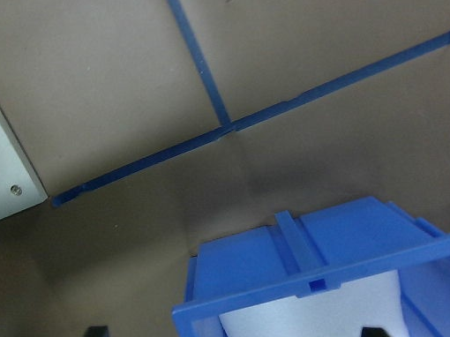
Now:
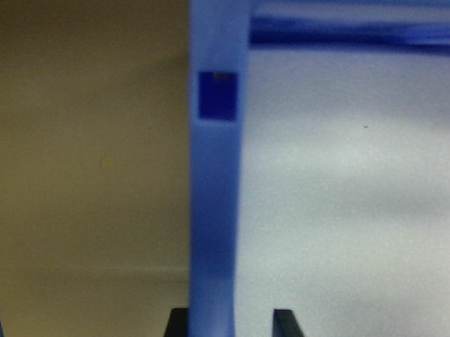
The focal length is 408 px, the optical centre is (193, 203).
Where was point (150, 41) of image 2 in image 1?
[175, 259]
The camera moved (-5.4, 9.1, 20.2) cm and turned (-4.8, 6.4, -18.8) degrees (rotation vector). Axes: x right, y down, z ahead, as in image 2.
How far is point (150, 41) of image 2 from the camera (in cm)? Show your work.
Same point in image 1: (175, 259)
Lens distortion: small
With the camera's turn undone = (175, 259) rotated by (4.8, -6.4, 18.8) degrees = (118, 209)
Parallax in y = 209 - 41 = 168 px
Pixels from centre = 209 - 203 = 6 px
Depth = (focal length × move down - pixels from centre × move ahead) / parallax = (408 × 9.1 - 6 × 20.2) / 168 = (3712.8 - 121.2) / 168 = 3591.6 / 168 = 21.4 cm
